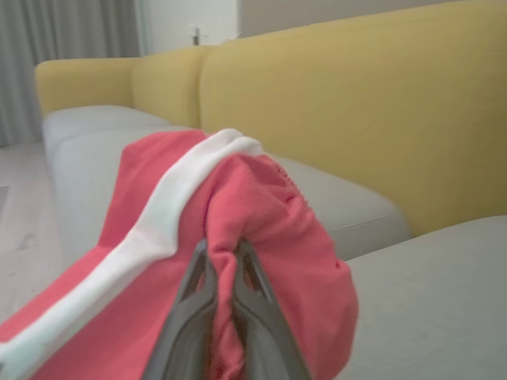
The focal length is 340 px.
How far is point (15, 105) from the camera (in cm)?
291.2
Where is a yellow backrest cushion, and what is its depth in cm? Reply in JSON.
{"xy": [412, 98], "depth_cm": 59.8}
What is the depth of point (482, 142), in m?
0.540
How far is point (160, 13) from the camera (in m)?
2.489
